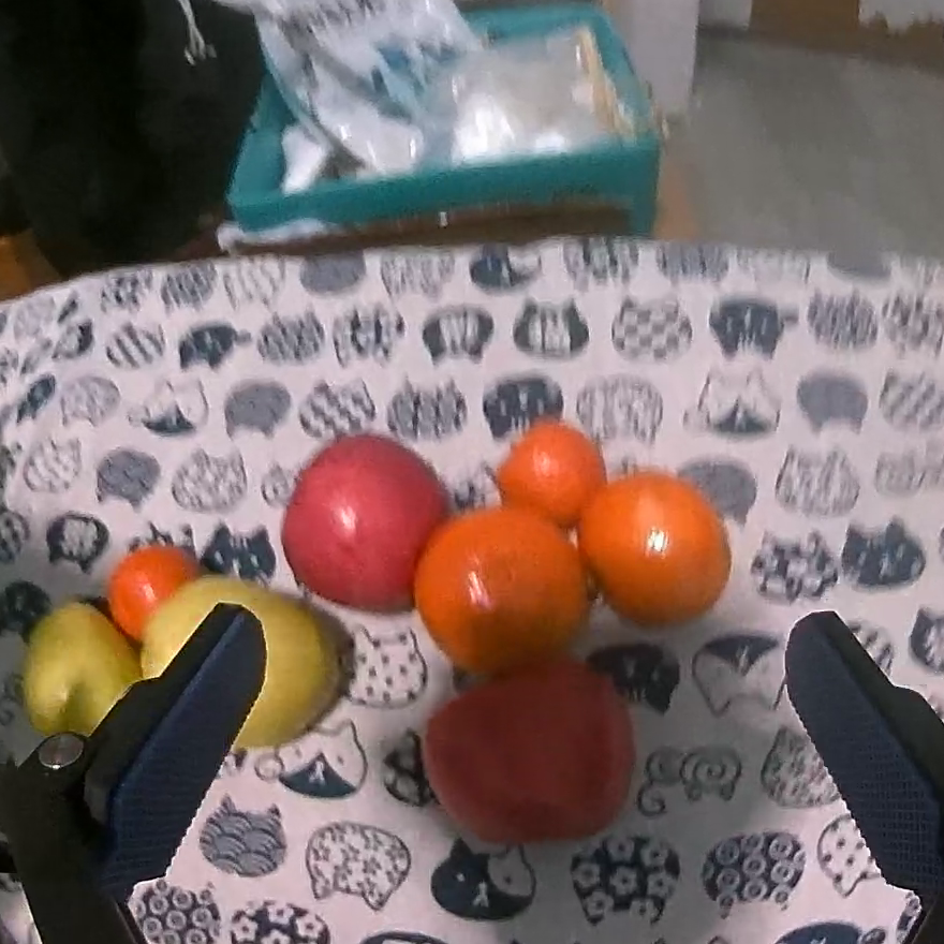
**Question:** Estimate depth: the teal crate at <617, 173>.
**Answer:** around 48.4 centimetres

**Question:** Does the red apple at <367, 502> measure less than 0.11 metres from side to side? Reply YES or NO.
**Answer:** YES

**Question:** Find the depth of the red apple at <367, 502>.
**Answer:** around 24.6 centimetres

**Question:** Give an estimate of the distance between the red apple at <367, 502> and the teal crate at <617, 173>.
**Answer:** around 35.6 centimetres

